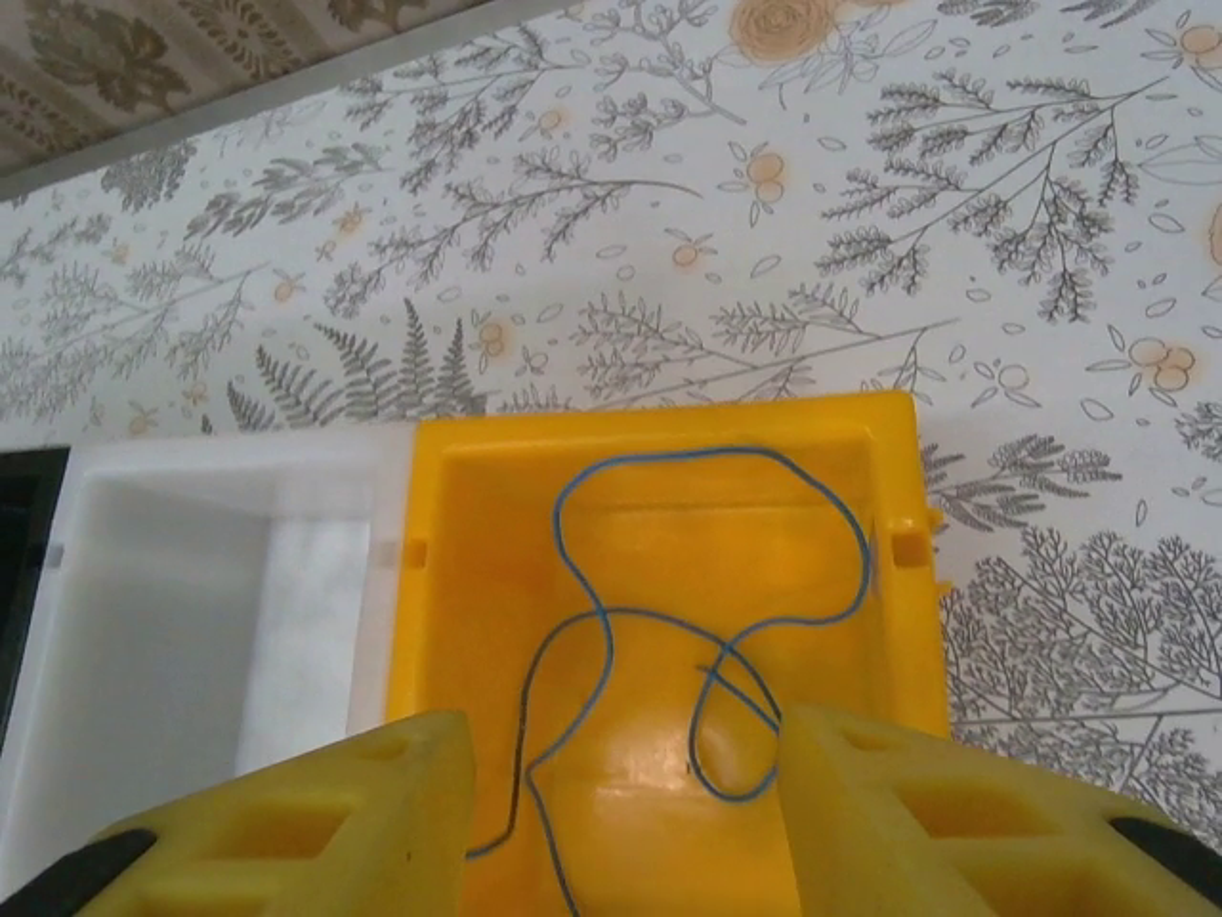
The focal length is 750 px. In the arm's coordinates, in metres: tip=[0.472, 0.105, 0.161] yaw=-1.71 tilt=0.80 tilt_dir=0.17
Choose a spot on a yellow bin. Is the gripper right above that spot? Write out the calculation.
Yellow bin: pixel (722, 543)
Spot straight below the gripper: (763, 713)
Offset right in the image ≈ -0.008 m
Offset up in the image ≈ 0.052 m
Image right, in the arm's axes = (cos(yaw), sin(yaw)) = (cos(-1.71), sin(-1.71)) = (-0.139, -0.990)
Image up, in the arm's axes = (-sin(yaw), cos(yaw)) = (0.990, -0.139)
Move = offset right * image right + offset up * image up = -0.008 * (-0.139, -0.990) + 0.052 * (0.990, -0.139) = (0.053, 0.001) m
Target = tip + move = (0.472, 0.105) + (0.053, 0.001) = (0.525, 0.106) m
Distance to move = sqrt(0.053^2 + 0.001^2) = 0.053 m
Lined up (within 0.02 m)? 0.053 >= 0.02, so no
